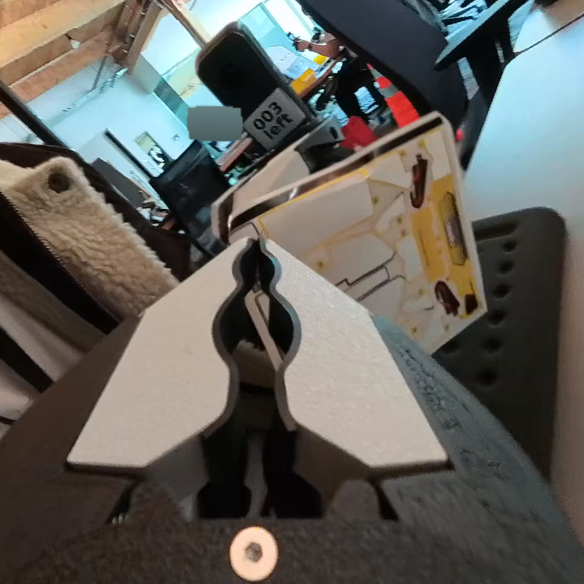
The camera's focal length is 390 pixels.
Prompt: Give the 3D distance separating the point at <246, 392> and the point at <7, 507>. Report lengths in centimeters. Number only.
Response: 24.6

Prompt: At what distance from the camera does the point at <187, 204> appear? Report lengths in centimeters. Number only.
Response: 198.6

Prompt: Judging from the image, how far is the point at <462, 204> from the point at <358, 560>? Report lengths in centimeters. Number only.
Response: 17.1

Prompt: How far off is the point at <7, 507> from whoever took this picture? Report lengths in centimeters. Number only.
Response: 5.6

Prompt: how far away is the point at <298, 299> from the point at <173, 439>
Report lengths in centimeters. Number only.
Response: 4.7

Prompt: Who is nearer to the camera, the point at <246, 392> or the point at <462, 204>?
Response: point at <462, 204>

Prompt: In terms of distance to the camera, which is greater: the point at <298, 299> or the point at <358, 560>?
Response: point at <298, 299>

